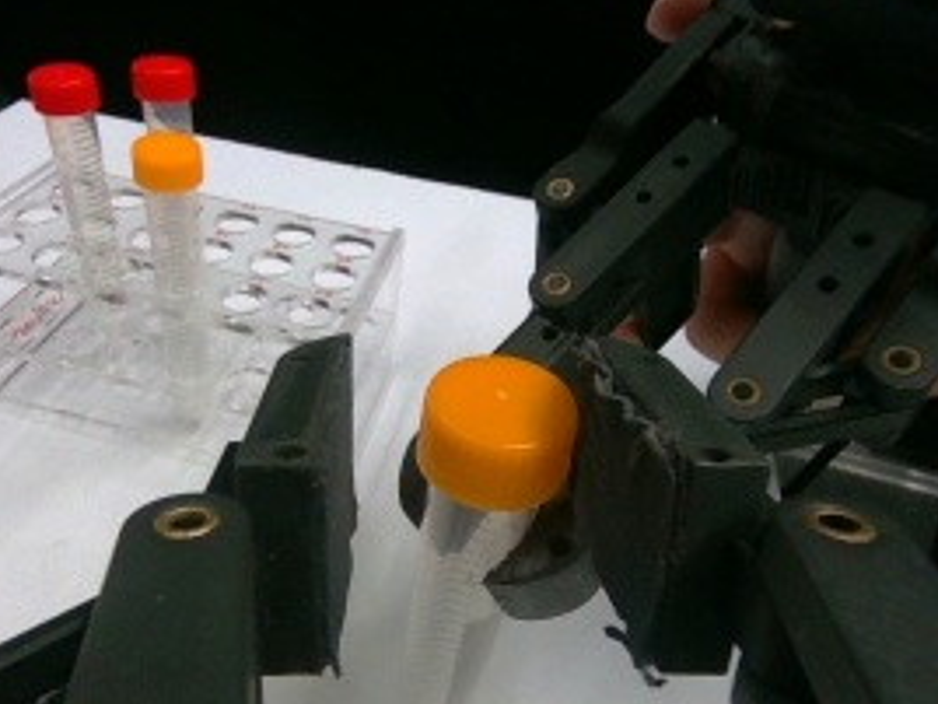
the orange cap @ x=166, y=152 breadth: 1.9 cm
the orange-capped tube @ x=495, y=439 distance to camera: 9.7 cm
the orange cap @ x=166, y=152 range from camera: 22.8 cm
